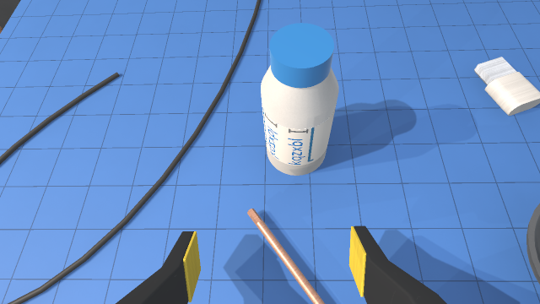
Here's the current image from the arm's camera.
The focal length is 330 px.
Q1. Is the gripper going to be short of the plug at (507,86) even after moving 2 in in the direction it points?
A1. yes

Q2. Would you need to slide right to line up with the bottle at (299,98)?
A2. yes

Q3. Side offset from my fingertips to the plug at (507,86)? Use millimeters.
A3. right: 171

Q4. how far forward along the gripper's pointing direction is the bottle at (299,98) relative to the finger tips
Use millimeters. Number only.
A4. 12

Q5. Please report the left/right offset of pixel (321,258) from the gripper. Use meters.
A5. right: 0.028

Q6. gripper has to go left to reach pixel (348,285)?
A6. no

